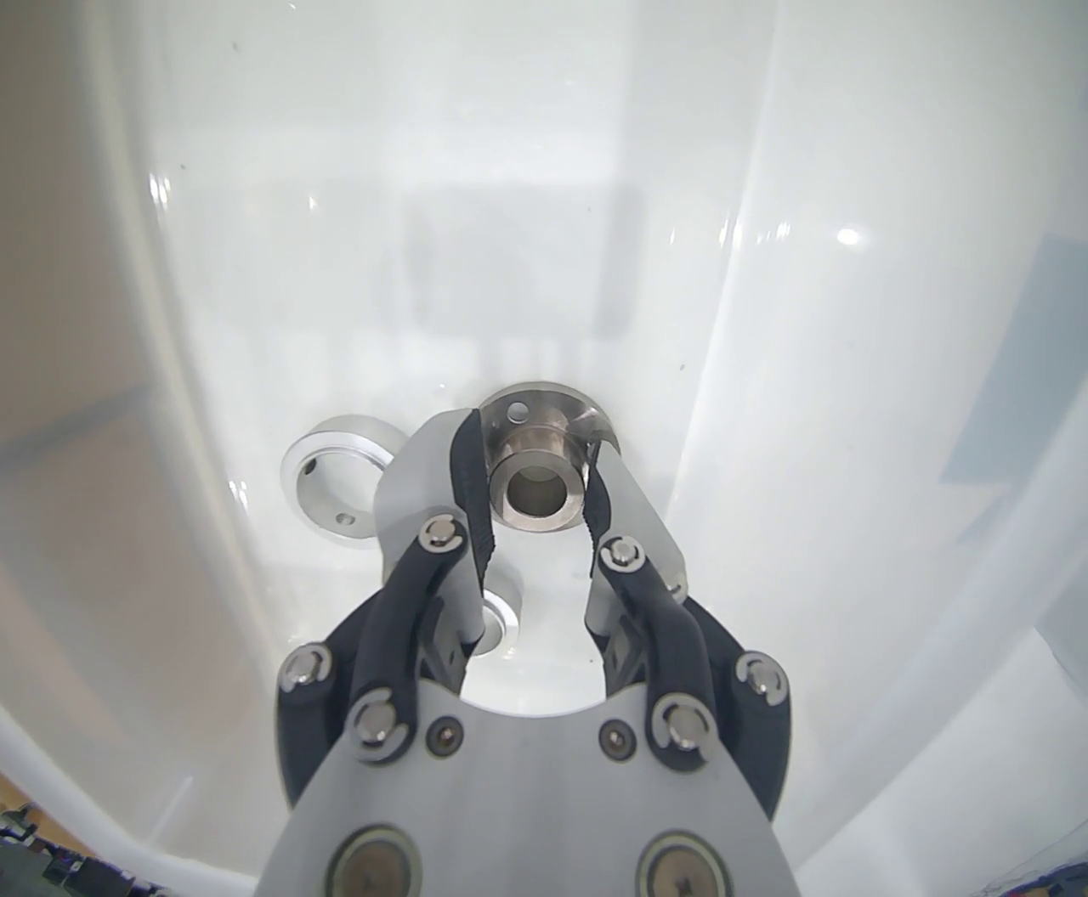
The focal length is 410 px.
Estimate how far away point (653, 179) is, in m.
0.109
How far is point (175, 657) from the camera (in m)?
0.137
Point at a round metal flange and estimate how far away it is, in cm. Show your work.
Position in the image: (538, 428)
Opposite edges: (544, 382), (561, 528)
Apparent size = √((561 - 544)² + (528 - 382)²) = 147 px
Physical size ≈ 4.8 cm
Depth = focal length · physical size / apparent size = 410 · 4.8 / 147 = 13.4 cm
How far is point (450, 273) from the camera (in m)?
0.121
